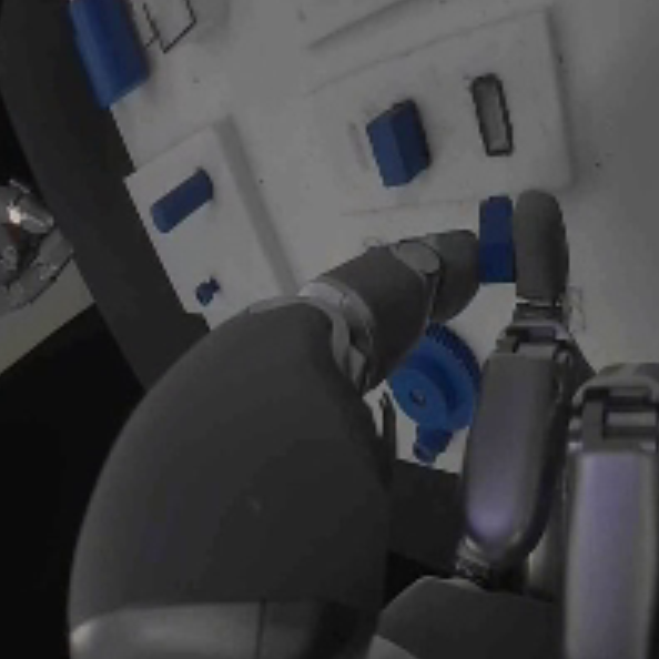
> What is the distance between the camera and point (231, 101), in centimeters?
roughly 24.5cm
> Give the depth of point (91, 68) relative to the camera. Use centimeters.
roughly 26.5cm
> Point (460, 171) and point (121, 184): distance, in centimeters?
roughly 35.4cm
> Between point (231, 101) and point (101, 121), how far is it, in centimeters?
roughly 20.8cm
